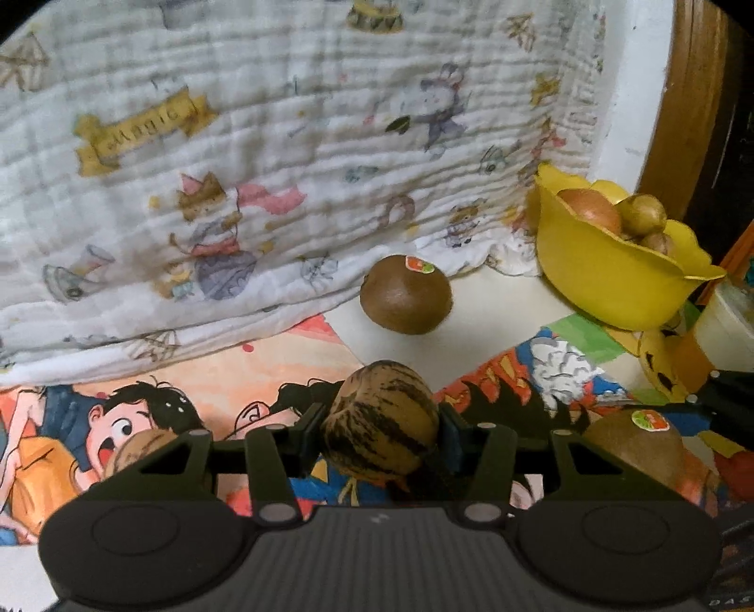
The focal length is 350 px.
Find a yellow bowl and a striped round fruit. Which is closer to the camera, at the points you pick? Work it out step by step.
Yellow bowl: pixel (632, 287), depth: about 22.9 cm
Striped round fruit: pixel (381, 426), depth: about 12.0 cm
Comparison: 12.0 < 22.9
Closer to the camera: striped round fruit
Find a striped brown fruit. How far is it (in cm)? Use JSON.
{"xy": [147, 440], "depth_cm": 12.4}
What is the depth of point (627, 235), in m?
0.32
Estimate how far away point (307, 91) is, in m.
0.15
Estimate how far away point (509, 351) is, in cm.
24.4
